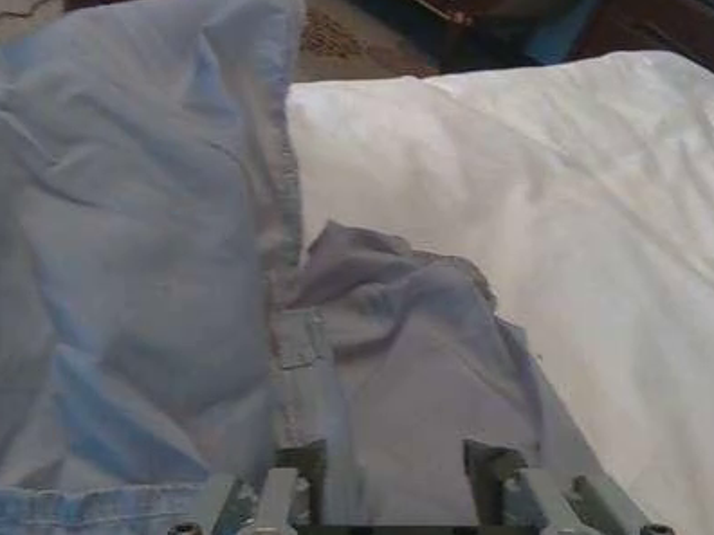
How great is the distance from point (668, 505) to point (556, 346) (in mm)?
100

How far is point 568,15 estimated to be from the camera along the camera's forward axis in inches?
127.66

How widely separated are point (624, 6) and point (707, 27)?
315mm

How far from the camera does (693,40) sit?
2.603 meters

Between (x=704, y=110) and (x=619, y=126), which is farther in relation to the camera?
(x=704, y=110)

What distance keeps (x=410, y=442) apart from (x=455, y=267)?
0.317 ft

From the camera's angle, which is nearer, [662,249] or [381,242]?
[381,242]

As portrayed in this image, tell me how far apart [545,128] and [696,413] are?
367 mm

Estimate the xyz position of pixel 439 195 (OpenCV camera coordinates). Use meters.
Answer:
(0.054, -0.048, 0.472)

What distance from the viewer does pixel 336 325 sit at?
283 millimetres

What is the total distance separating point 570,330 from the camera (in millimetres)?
405

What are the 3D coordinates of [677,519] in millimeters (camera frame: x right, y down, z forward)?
(151, 119, 325)

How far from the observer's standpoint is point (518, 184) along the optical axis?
52.4 cm

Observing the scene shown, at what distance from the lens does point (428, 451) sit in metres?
0.269

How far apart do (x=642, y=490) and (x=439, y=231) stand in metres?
0.192

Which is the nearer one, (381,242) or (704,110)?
(381,242)

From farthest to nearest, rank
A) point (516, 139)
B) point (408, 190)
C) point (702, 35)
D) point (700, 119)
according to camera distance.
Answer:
point (702, 35) → point (700, 119) → point (516, 139) → point (408, 190)

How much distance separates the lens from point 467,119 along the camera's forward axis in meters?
0.593

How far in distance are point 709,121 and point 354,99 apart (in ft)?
2.405

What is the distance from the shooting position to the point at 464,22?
9.287ft

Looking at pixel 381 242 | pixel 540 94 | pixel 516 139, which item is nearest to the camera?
pixel 381 242

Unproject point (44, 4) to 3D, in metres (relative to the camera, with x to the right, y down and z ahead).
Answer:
(-0.878, -0.739, 2.015)

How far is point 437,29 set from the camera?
3233 mm
